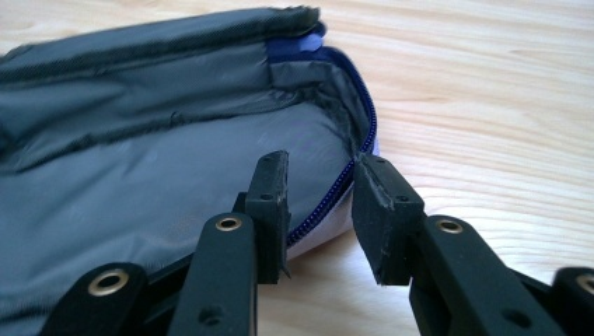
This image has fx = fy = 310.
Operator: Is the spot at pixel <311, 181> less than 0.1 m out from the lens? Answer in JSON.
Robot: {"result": false}
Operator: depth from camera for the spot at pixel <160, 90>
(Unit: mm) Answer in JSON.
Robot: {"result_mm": 175}
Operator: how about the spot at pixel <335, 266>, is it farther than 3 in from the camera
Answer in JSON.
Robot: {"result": true}
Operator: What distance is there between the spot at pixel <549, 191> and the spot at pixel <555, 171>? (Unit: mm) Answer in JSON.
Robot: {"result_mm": 14}
